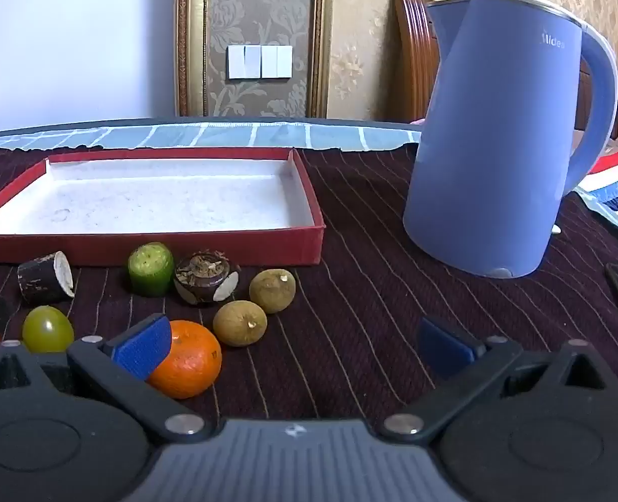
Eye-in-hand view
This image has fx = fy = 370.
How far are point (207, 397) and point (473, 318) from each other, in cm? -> 18.3
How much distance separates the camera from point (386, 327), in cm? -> 23.5
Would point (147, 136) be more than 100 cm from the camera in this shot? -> no
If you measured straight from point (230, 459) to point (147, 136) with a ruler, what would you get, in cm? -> 62.2
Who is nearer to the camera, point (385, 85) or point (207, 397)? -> point (207, 397)
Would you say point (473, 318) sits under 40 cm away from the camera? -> yes
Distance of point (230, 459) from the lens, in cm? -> 5.1
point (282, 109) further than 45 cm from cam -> yes
